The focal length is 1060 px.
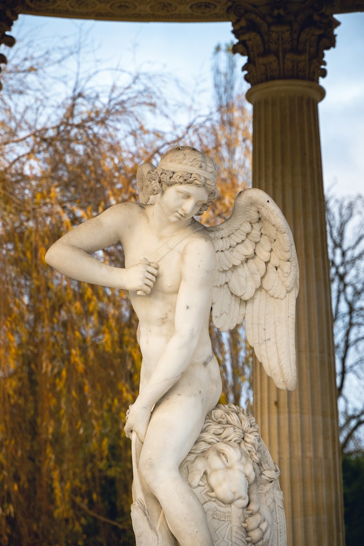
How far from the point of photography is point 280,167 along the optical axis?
1507 centimetres

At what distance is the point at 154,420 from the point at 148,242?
5.14ft

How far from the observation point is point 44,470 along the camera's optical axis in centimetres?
1748

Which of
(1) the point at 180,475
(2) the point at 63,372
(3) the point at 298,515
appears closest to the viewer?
(1) the point at 180,475

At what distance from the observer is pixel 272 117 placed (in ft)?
50.4

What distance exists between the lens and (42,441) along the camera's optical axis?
18.2m

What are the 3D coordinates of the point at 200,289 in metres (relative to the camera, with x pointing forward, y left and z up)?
(8.89, -0.16, -0.14)

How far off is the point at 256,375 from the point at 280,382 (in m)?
4.77

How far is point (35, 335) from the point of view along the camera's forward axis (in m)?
17.9

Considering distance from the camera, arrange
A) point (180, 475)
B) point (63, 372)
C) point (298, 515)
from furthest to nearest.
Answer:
point (63, 372), point (298, 515), point (180, 475)

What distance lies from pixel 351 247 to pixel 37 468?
39.5 ft

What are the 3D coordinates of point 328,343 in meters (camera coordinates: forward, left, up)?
(14.56, -2.00, -0.97)

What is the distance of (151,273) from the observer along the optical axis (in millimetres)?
8881

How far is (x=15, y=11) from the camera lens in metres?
15.7

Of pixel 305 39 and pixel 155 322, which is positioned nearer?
pixel 155 322

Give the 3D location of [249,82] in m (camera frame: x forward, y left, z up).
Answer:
(15.85, -1.01, 2.85)

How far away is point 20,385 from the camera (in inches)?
716

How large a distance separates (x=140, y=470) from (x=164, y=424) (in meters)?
0.42

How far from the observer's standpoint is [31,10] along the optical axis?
16731 millimetres

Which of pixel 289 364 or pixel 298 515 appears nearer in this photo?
pixel 289 364

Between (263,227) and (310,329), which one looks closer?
(263,227)

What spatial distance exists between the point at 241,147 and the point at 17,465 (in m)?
8.70

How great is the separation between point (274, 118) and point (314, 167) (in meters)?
0.93
